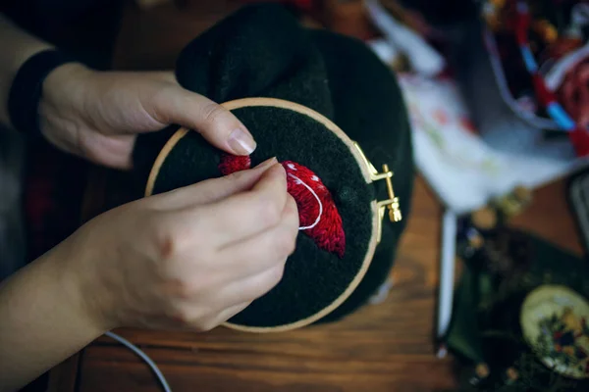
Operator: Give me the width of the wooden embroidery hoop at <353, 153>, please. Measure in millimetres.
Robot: 134 mm
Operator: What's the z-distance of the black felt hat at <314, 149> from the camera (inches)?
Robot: 13.3 in
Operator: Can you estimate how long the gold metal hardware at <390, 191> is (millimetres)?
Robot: 51 mm
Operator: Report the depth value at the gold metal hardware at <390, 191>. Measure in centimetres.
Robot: 34.6 cm
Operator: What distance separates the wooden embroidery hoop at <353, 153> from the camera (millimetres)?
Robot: 335 mm
